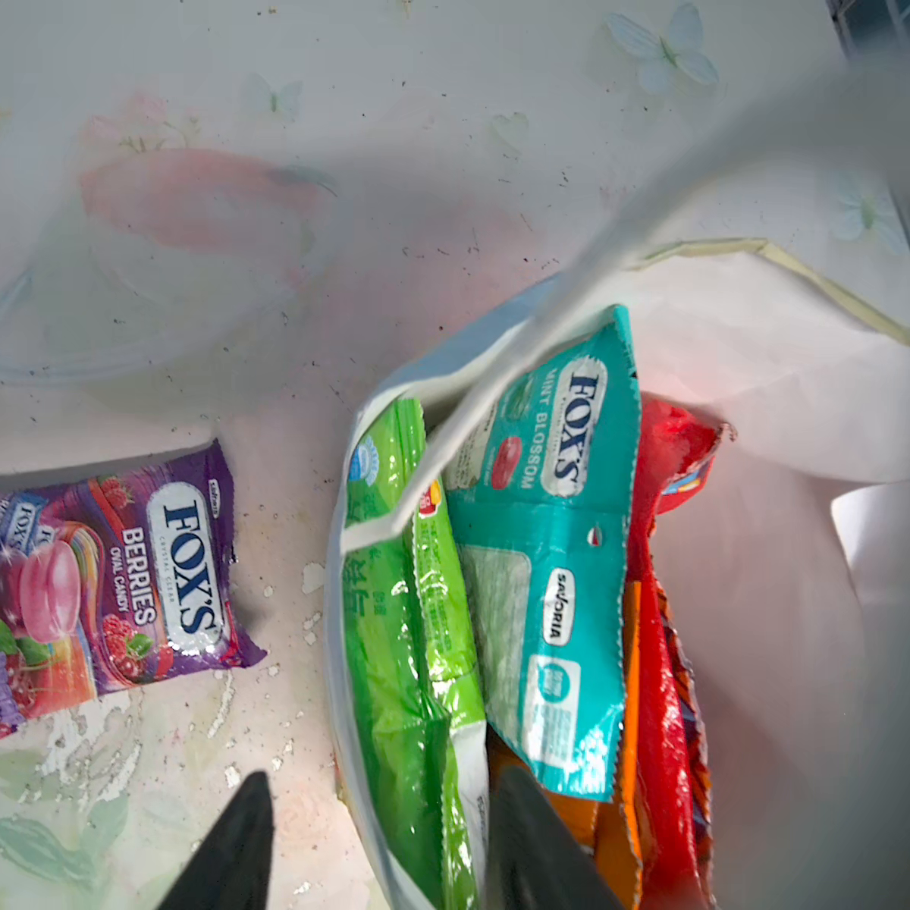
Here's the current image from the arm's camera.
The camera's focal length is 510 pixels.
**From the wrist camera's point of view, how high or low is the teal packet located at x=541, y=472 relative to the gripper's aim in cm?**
2.4 centimeters up

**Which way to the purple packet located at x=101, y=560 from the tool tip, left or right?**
left

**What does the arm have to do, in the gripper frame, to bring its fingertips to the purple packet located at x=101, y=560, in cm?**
16.6 centimeters to the left, 8.2 centimeters down, 18.6 centimeters forward

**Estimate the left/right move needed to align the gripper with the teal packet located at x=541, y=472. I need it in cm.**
4.6 centimeters to the right

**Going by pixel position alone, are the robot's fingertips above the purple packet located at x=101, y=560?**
no

